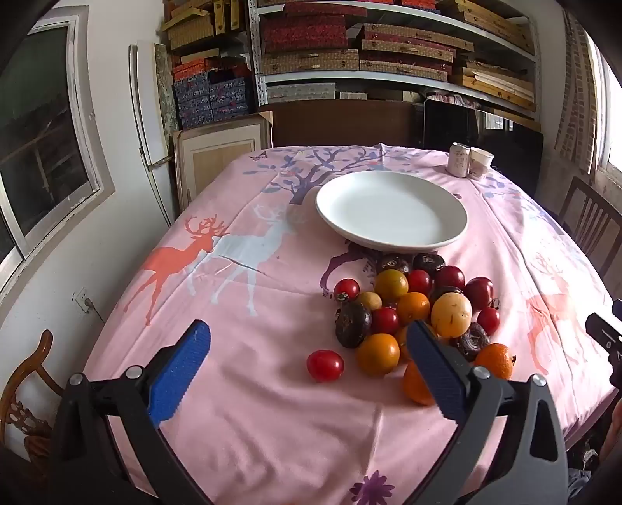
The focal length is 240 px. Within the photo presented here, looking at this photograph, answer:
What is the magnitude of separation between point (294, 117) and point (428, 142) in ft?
2.536

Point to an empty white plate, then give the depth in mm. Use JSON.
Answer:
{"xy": [391, 210], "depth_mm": 400}

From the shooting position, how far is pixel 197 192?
1382mm

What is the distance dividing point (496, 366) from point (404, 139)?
4.438 ft

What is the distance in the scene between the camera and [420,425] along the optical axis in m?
0.138

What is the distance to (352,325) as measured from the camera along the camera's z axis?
0.652ft

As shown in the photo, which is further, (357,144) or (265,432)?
(357,144)

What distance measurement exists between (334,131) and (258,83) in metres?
0.539

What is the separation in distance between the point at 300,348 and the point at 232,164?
63.7 cm

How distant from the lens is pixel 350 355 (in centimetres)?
20.7

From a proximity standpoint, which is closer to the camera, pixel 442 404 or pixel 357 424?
pixel 442 404

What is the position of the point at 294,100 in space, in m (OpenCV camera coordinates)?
(-0.078, -0.907, 1.179)

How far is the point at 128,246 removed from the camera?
3.443 ft

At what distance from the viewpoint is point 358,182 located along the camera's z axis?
17.87 inches

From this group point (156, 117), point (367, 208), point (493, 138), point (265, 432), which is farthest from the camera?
point (156, 117)

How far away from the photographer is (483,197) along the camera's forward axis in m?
0.450

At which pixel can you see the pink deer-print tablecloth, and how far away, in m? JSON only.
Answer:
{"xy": [253, 408], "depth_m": 0.167}

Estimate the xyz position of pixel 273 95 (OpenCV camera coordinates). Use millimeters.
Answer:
(-202, -943, 1168)

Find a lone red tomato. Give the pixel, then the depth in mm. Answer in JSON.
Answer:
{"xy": [325, 365], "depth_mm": 180}

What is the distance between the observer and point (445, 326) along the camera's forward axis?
0.595 ft
